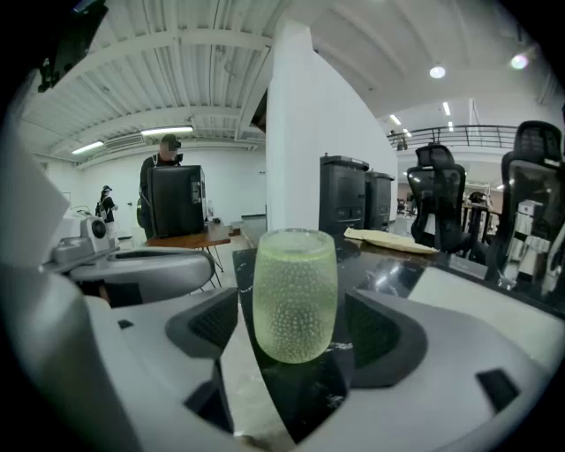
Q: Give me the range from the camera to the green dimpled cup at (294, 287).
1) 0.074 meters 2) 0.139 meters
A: 1
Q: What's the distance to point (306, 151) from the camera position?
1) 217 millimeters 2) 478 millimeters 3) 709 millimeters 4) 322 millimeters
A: 3
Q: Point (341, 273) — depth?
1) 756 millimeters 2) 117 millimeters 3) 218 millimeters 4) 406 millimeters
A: 3
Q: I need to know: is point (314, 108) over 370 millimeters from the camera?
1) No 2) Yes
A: 2
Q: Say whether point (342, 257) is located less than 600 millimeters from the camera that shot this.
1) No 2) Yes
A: 2
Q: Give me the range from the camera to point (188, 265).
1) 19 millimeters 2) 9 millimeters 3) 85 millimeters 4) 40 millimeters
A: 3
